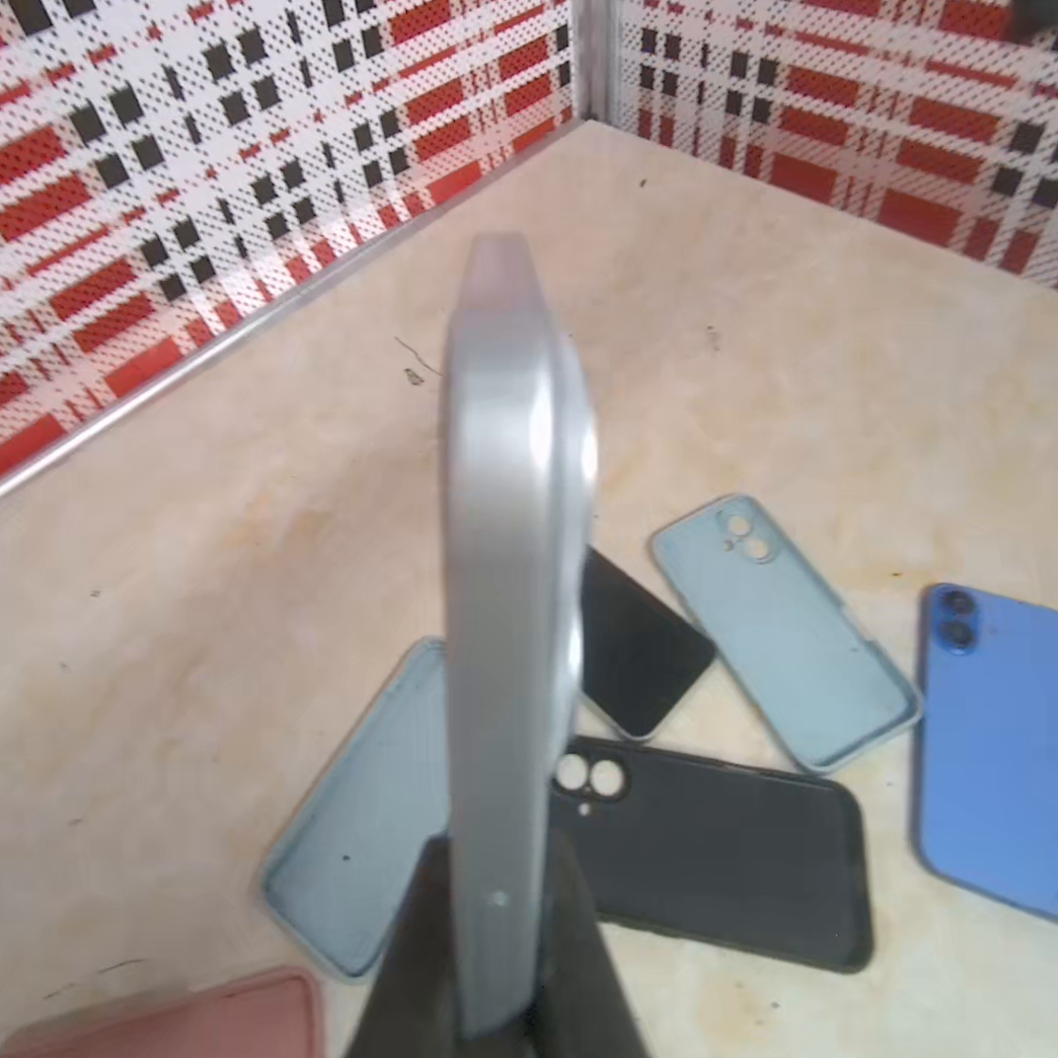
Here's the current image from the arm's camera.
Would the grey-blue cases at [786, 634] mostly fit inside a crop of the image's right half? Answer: yes
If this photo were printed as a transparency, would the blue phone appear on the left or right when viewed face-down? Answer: left
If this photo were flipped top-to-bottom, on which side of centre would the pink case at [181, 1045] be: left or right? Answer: left
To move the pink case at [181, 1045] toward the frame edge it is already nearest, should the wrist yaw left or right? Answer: right
